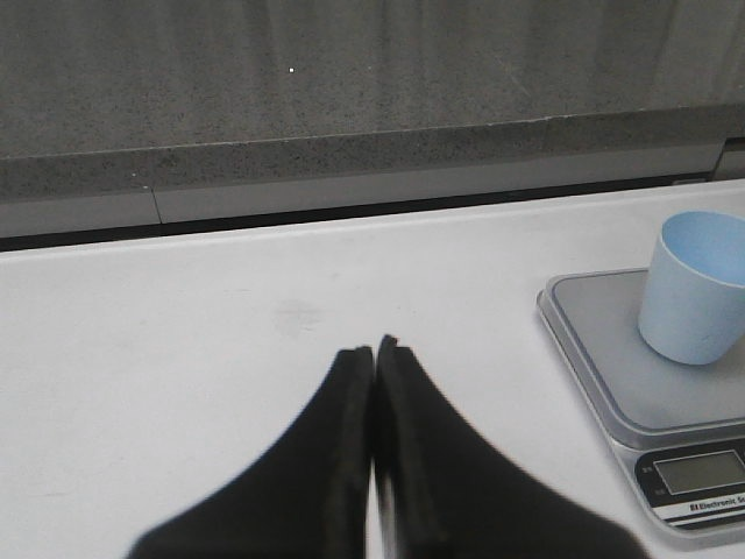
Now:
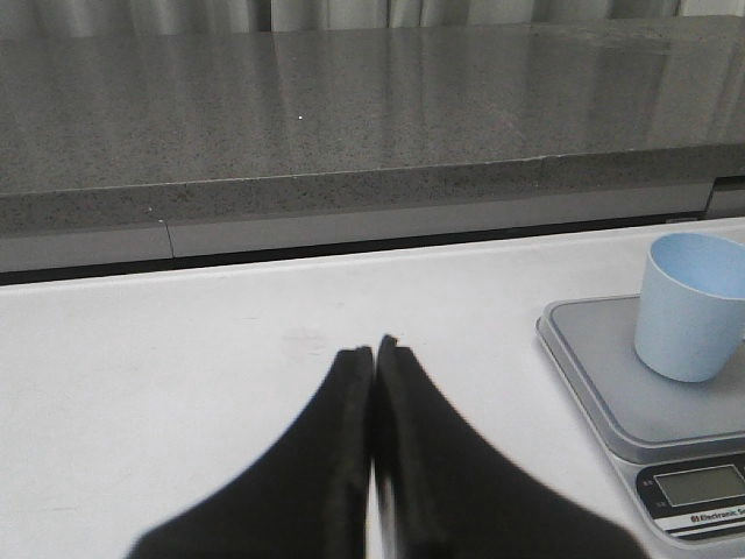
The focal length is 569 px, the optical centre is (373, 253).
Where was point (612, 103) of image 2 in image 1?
[623, 54]
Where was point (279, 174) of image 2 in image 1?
[270, 137]
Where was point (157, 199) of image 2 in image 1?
[141, 164]
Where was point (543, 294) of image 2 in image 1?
[544, 263]
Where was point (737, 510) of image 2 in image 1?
[736, 498]
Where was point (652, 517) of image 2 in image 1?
[651, 506]
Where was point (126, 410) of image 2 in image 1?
[116, 390]
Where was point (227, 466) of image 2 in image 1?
[221, 449]
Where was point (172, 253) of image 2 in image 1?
[158, 219]
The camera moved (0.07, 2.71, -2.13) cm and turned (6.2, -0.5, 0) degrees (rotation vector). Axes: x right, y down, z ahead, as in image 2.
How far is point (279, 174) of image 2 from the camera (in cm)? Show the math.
Same point in image 1: (270, 137)
Lens distortion: small
Without the rotation = (270, 137) rotated by (-6.2, 0.5, 0) degrees = (277, 200)
Shift in y = 200 - 174 = 26 px
Pixels from centre = 200 - 253 = -53 px
Depth = (focal length * move down - pixels from centre * move ahead) / shift = (569 * 2.71 - (-53) * (-2.13)) / 26 = (1541.99 - 112.89) / 26 = 1429.1 / 26 = 55.0 cm
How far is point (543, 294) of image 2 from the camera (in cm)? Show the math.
Same point in image 1: (544, 263)
Lens distortion: small
Without the rotation = (544, 263) rotated by (-6.2, 0.5, 0) degrees = (551, 325)
Shift in y = 325 - 294 = 31 px
Pixels from centre = 325 - 253 = 72 px
Depth = (focal length * move down - pixels from centre * move ahead) / shift = (569 * 2.71 - 72 * (-2.13)) / 31 = (1541.99 - (-153.36)) / 31 = 1695.35 / 31 = 54.7 cm
